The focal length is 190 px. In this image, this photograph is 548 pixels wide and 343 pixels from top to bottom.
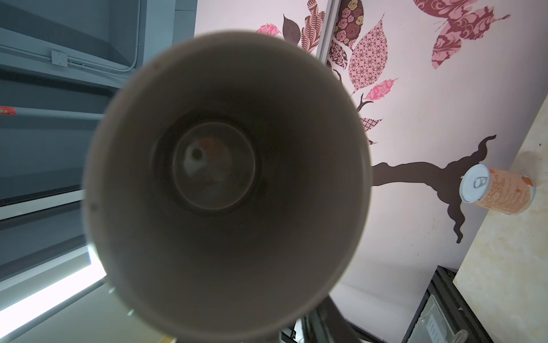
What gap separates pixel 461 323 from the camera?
1.264 ft

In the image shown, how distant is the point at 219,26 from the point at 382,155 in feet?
2.182

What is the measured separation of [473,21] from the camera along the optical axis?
1.403 ft

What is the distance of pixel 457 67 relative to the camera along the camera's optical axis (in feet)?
1.473

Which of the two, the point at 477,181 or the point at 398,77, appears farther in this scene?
the point at 398,77

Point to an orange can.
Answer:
(498, 190)

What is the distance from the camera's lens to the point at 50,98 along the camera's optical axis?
1776mm

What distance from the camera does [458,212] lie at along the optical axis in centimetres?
48.3

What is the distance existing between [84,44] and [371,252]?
9.209 ft

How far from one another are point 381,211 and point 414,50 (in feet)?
1.318

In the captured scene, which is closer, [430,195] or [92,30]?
[430,195]

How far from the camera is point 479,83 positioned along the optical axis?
17.21 inches

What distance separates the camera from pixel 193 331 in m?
0.052

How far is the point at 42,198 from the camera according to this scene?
1.266m

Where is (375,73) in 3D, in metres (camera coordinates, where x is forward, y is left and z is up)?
(0.515, -0.295, 0.225)

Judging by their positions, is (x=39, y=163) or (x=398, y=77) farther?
(x=39, y=163)

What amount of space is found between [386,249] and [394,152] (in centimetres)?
26.7

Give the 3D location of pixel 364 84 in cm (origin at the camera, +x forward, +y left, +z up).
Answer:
(52.8, -27.1, 20.3)
